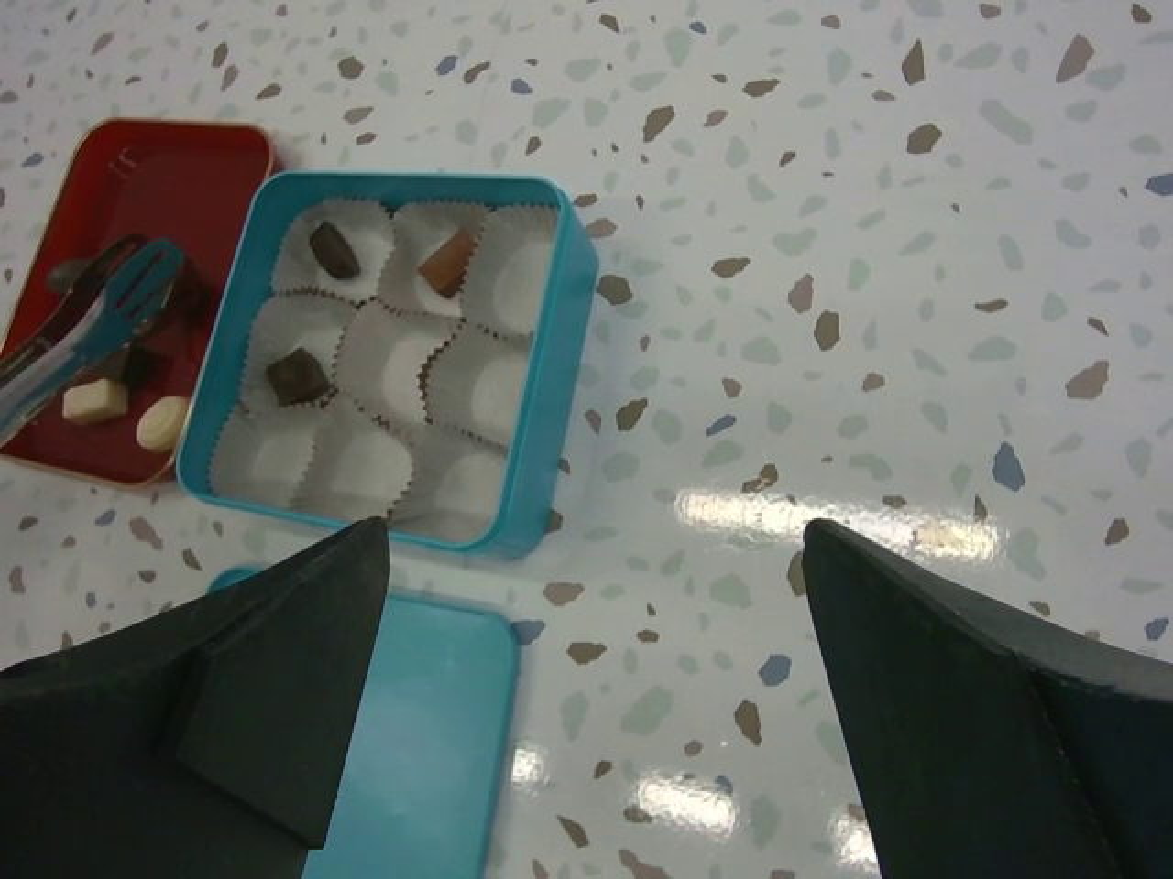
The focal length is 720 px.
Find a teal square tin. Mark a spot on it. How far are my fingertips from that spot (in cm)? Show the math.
Where the fingertips would meet: pixel (594, 537), depth ≈ 14.9 cm
Teal square tin: pixel (424, 180), depth ≈ 37.7 cm
Ahead = object depth − fingertip depth = 37.7 − 14.9 = 22.8 cm
Right of the fingertips ≈ -9.1 cm
Down from the fingertips ≈ -16.0 cm
Straight-line distance = √(ahead² + right² + down²) = √(22.8² + (-9.1)² + (-16.0)²) = 29.3 cm
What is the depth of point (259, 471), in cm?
40.6
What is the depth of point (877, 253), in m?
0.356
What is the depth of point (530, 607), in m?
0.361
